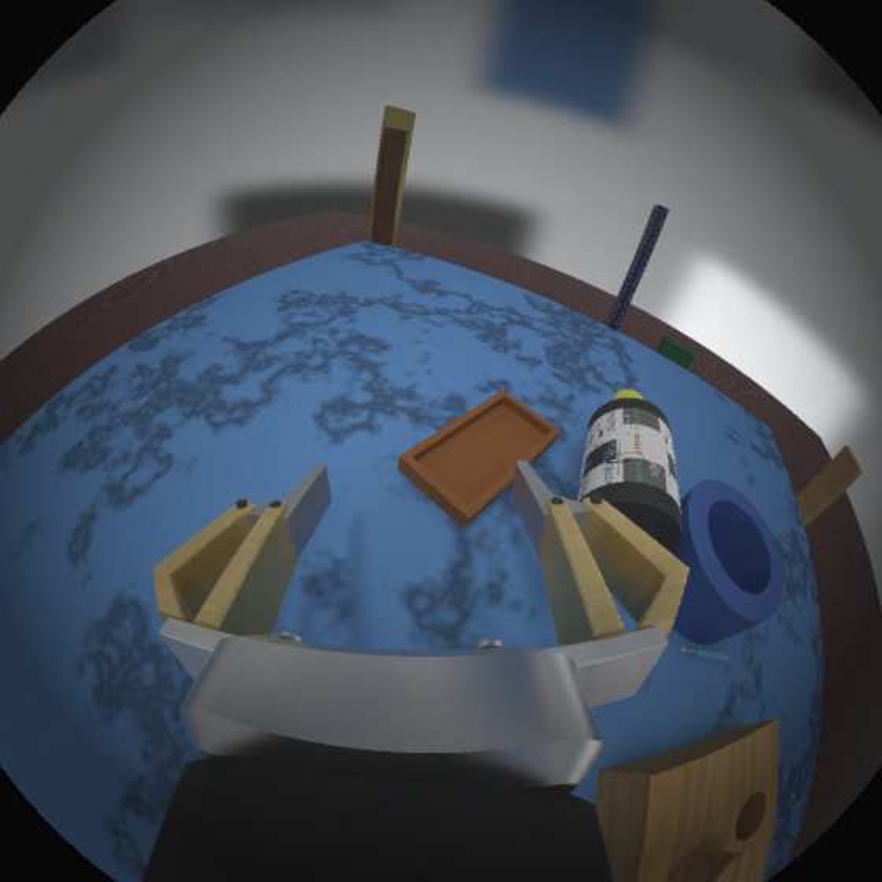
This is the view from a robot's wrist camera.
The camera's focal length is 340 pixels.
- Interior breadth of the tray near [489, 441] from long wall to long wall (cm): 4.7
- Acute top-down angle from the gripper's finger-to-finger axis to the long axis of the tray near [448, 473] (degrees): 46
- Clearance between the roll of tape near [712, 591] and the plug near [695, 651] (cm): 0.5
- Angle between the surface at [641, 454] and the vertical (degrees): 72
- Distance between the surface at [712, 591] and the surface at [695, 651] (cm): 5.4
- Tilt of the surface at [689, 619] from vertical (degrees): 0
